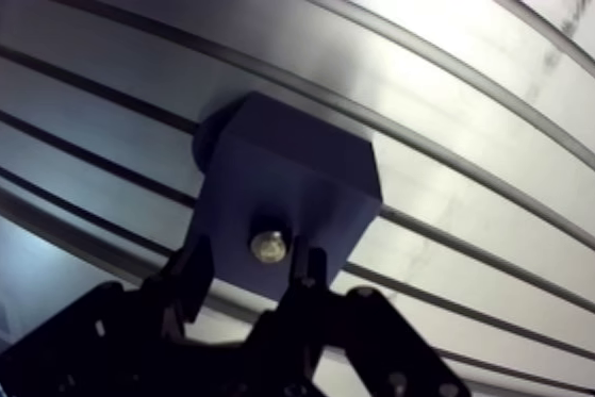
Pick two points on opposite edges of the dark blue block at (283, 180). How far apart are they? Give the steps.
True size: about 9.8 cm
Endpoints: (238, 285), (312, 116)
Apparent size = sqrt((312 - 238)^2 + (285 - 116)^2) = 184 px
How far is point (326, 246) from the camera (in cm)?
18.3
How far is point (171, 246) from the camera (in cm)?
27.9
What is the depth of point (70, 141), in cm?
23.7
